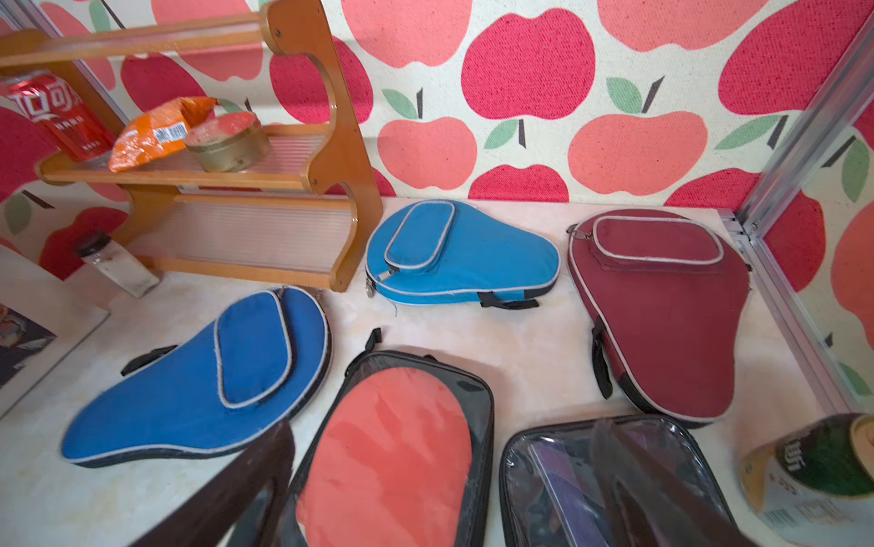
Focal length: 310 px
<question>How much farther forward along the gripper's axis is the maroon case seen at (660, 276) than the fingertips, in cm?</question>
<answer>~26.2 centimetres</answer>
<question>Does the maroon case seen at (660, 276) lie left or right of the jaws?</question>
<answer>Right</answer>
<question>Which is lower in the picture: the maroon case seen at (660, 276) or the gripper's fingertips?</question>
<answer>The gripper's fingertips</answer>
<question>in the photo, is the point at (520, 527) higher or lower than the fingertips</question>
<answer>Lower</answer>
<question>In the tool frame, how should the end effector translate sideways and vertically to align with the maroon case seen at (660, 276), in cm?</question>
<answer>26.3 centimetres right, 8.8 centimetres down</answer>
